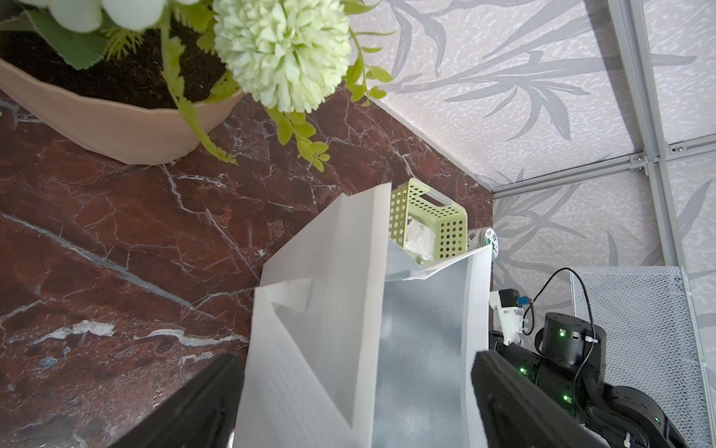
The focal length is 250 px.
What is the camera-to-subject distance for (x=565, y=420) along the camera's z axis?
62 millimetres

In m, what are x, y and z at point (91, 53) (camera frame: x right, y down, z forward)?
(-0.162, -0.097, 0.153)

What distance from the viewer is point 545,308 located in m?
0.74

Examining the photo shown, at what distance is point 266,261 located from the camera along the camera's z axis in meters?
0.38

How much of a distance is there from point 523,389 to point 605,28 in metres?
0.60

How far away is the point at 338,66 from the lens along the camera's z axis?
5.08 inches

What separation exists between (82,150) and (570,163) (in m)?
1.05

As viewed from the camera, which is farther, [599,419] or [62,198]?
[599,419]

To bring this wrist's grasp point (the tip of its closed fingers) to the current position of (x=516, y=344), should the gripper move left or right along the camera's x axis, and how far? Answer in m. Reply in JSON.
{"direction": "right", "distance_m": 0.294}

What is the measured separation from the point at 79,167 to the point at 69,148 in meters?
0.02

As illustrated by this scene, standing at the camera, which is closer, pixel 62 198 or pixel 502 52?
pixel 62 198

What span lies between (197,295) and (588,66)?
754mm

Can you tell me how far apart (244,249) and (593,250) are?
0.89 m

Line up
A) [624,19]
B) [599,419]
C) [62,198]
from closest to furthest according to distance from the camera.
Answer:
[62,198] → [599,419] → [624,19]

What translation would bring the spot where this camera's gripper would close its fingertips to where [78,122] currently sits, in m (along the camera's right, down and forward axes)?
(-0.192, -0.115, 0.078)

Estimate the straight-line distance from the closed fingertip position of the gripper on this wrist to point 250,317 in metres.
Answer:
0.31

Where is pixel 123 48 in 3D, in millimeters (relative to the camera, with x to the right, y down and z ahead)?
(-145, -102, 156)

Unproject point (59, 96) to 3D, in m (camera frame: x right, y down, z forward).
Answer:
(-0.170, -0.068, 0.143)

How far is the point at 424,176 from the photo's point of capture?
2.132ft

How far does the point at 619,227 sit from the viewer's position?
26.17 inches

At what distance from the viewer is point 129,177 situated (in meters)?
0.29

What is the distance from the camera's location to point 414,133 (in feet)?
2.13

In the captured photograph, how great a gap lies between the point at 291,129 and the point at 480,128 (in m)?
0.63

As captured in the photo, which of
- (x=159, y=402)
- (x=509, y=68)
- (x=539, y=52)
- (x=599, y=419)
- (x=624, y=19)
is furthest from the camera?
(x=509, y=68)

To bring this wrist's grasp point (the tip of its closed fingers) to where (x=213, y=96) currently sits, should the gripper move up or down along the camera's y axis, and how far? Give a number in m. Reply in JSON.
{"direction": "up", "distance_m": 0.136}

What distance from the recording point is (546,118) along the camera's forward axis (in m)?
0.60
